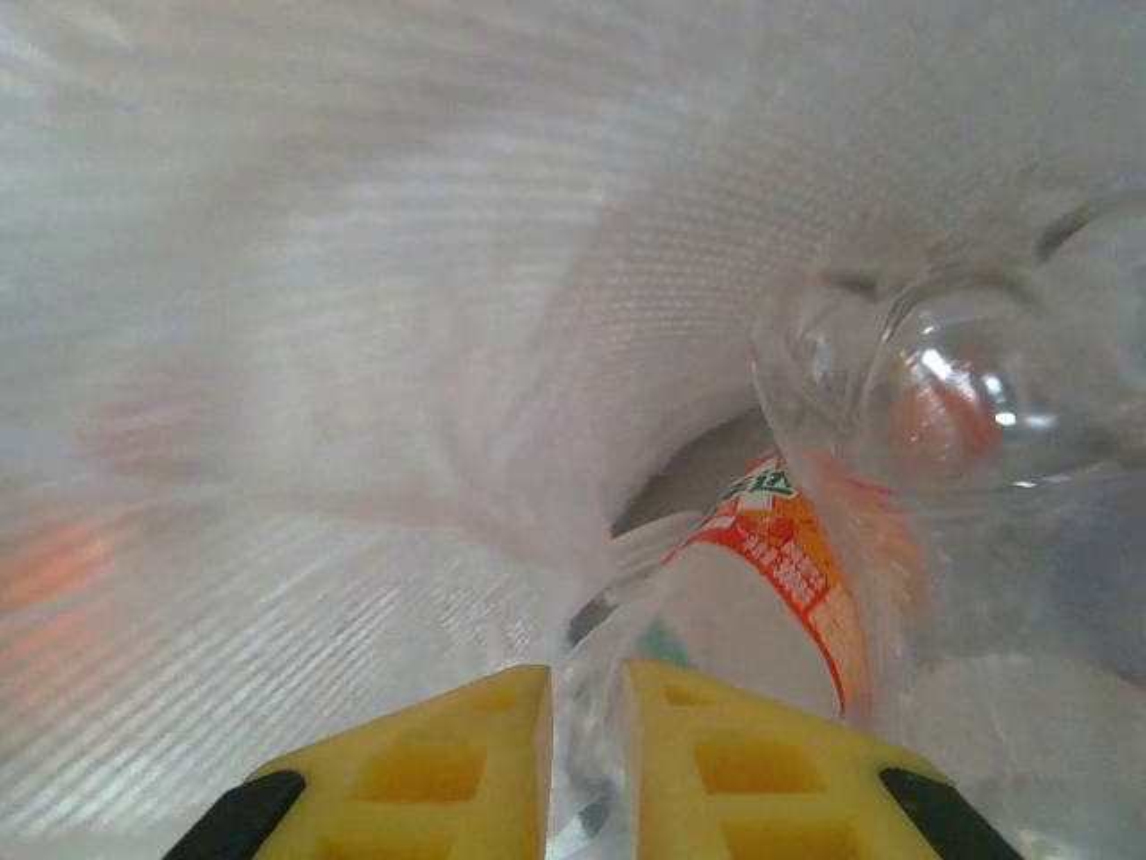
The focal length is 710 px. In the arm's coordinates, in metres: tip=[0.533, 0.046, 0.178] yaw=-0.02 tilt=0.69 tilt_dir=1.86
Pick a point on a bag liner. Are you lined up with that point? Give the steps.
Bag liner: pixel (359, 269)
Spot straight below the gripper: (700, 618)
Offset right in the image ≈ -0.139 m
Offset up in the image ≈ 0.148 m
Image right, in the arm's axes = (cos(yaw), sin(yaw)) = (cos(-0.02), sin(-0.02)) = (1.000, -0.020)
Image up, in the arm's axes = (-sin(yaw), cos(yaw)) = (0.020, 1.000)
Move = offset right × image right + offset up × image up = -0.139 × (1.000, -0.020) + 0.148 × (0.020, 1.000) = (-0.136, 0.151) m
Target = tip + move = (0.533, 0.046) + (-0.136, 0.151) = (0.397, 0.197) m
Length of the move = √((-0.136)² + 0.151²) = 0.203 m
Lined up (within 0.02 m)? 0.203 ≥ 0.02, so no
